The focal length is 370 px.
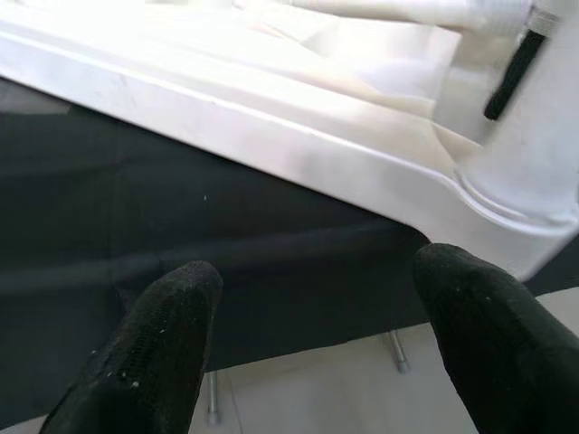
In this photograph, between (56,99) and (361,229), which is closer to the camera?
(361,229)

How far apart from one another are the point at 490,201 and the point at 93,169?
0.678ft

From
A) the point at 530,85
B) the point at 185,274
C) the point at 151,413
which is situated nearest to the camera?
the point at 151,413

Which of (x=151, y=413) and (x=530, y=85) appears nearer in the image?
(x=151, y=413)

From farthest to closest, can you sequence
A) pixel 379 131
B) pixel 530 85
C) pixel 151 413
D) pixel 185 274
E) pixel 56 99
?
1. pixel 56 99
2. pixel 379 131
3. pixel 530 85
4. pixel 185 274
5. pixel 151 413

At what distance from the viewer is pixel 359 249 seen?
0.187m

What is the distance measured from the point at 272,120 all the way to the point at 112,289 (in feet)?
0.374

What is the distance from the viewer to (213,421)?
762 mm

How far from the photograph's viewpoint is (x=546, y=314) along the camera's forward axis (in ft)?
0.213

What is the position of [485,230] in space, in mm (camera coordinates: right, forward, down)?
(82, 154, 5)

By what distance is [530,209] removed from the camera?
0.144 m

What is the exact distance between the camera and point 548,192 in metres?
0.138

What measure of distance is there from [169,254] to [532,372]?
0.153 metres

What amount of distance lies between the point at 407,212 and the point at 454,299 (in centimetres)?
10.1

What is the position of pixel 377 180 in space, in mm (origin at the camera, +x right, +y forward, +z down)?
(42, 176, -19)

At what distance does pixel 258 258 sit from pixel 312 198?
0.043m

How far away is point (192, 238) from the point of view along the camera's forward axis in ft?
0.604

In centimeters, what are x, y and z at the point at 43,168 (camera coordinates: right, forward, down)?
(-14.3, 20.8, -2.9)

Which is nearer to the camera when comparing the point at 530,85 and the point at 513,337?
the point at 513,337

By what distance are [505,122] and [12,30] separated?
300 mm

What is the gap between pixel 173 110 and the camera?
214mm

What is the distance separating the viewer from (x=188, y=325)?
3.00 inches

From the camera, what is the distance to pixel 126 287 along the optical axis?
17.1 cm
